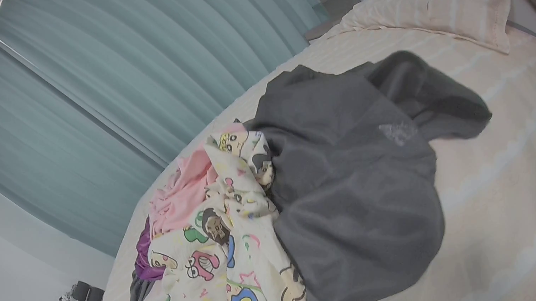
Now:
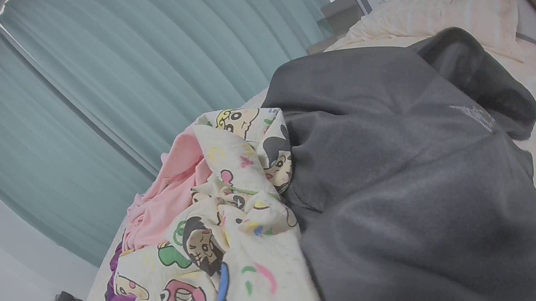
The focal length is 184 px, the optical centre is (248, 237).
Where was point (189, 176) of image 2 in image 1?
[202, 177]
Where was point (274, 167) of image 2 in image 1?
[261, 172]
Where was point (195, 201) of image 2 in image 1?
[208, 196]
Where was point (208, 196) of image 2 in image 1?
[217, 193]
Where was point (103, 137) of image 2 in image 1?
[109, 132]
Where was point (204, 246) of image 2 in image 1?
[216, 227]
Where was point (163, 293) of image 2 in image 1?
[190, 259]
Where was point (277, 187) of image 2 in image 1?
[263, 186]
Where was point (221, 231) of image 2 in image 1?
[227, 217]
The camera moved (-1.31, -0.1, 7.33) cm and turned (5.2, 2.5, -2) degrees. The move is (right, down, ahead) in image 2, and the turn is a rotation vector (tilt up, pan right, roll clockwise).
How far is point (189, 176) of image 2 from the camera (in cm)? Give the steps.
Same point in image 1: (202, 177)
Lens distortion: small
Corrected for the turn = (202, 177) rotated by (-5.2, -2.5, 2) degrees = (196, 193)
Shift in y = 193 − 176 = 17 px
Pixels from centre = 193 − 237 = -44 px
Depth = (focal length × move down − pixels from centre × move ahead) ÷ shift = (184 × (-0.1) − (-44) × 7.33) ÷ 17 = (-18.4 − (-322.52)) ÷ 17 = 304.12 ÷ 17 = 17.9 cm
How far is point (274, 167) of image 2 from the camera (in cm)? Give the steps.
Same point in image 1: (261, 172)
Lens distortion: small
Corrected for the turn = (261, 172) rotated by (-5.2, -2.5, 2) degrees = (255, 191)
Shift in y = 191 − 167 = 24 px
Pixels from centre = 191 − 237 = -46 px
Depth = (focal length × move down − pixels from centre × move ahead) ÷ shift = (184 × (-0.1) − (-46) × 7.33) ÷ 24 = (-18.4 − (-337.18)) ÷ 24 = 318.78 ÷ 24 = 13.3 cm
